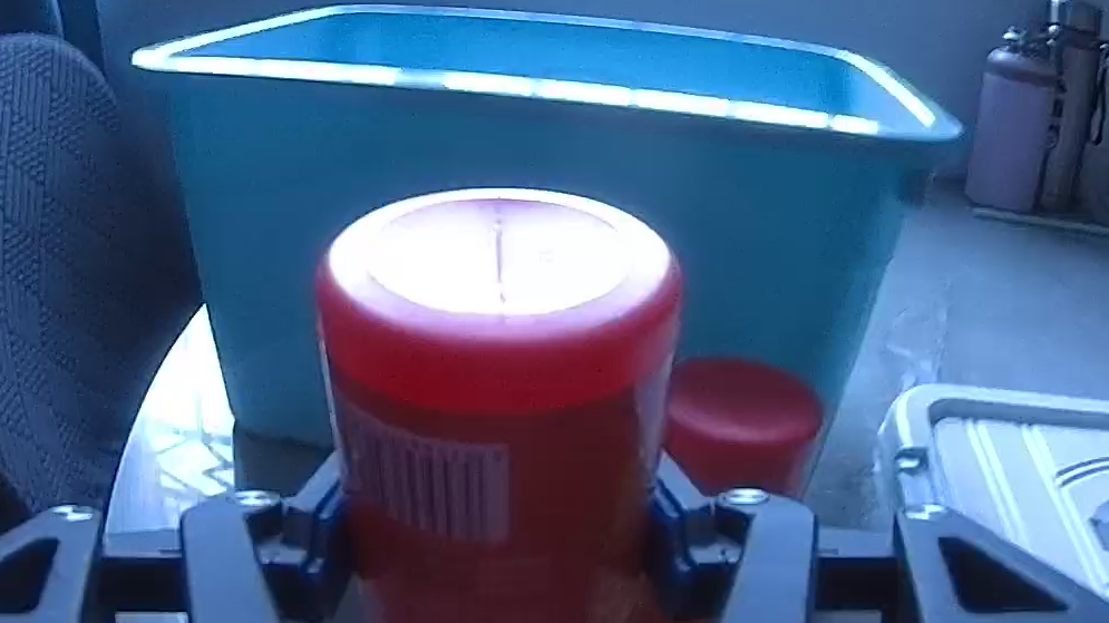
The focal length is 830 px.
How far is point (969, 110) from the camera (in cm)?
83.8
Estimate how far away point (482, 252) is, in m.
0.095
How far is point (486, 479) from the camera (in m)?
0.087
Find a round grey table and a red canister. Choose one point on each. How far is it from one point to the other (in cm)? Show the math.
Round grey table: at (1023, 318), depth ≈ 52.9 cm
Red canister: at (495, 410), depth ≈ 8.3 cm
Offset in the image plane ≈ 38.3 cm
Depth offset = 52.9 - 8.3 = 44.6 cm
Straight-line distance = √(offset in the image plane² + depth offset²) = √(38.3² + 44.6²) = 58.8 cm
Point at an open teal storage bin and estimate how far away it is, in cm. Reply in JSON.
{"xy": [531, 139], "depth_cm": 26.5}
